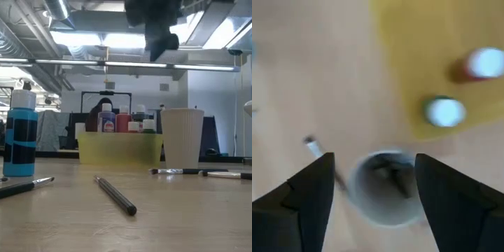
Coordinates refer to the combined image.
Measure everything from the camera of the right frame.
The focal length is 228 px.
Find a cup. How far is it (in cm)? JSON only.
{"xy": [388, 189], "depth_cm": 26.9}
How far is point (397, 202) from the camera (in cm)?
25.1
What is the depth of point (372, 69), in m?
0.323
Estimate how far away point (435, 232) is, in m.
0.085
